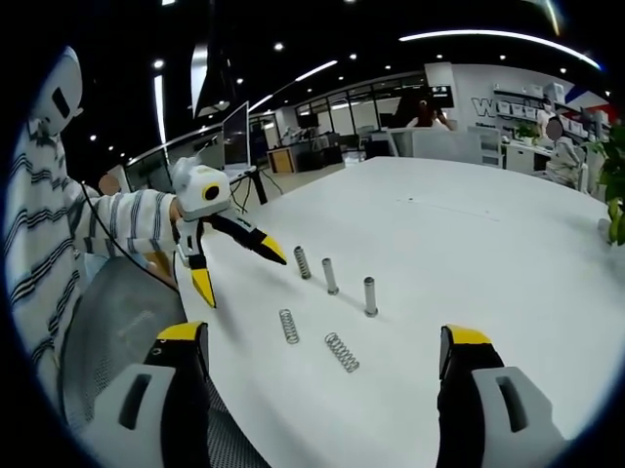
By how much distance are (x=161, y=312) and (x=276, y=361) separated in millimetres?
245

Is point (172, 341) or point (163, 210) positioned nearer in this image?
point (172, 341)

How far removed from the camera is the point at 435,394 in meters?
0.14

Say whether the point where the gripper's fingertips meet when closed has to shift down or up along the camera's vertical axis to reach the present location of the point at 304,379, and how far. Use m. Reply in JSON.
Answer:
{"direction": "down", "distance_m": 0.092}

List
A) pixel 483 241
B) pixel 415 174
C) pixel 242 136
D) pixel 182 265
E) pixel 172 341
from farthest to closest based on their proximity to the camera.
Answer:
pixel 415 174
pixel 242 136
pixel 182 265
pixel 483 241
pixel 172 341

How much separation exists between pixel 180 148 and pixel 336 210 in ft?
20.38

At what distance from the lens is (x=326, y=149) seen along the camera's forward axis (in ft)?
15.70

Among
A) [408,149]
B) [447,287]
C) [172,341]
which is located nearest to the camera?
[172,341]

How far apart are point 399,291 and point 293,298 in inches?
6.19

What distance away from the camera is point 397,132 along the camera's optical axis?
1374 millimetres

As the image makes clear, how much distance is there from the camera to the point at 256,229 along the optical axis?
300mm

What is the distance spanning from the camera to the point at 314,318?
264 millimetres

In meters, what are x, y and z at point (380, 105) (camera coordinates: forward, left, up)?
(4.762, -1.663, 3.711)

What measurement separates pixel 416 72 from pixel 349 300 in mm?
6371

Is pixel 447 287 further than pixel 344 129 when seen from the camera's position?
No

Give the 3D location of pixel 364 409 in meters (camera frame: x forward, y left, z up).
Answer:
(0.144, -0.042, -0.164)

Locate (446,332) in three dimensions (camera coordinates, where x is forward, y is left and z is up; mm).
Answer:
(87, -67, -51)

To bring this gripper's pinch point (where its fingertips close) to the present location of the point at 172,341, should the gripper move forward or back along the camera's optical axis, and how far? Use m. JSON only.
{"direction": "back", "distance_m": 0.057}

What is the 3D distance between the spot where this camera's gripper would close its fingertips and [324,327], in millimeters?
133

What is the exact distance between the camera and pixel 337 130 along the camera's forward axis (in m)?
5.54

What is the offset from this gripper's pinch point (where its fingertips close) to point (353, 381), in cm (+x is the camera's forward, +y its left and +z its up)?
(5.0, -2.9, -8.7)

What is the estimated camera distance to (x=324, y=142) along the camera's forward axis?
190.87 inches

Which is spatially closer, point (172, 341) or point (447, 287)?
point (172, 341)

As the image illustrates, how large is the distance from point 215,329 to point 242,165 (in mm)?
597

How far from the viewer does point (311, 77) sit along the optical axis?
447.9 cm

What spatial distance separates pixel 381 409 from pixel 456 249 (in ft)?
0.95

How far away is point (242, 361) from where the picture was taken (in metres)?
0.22
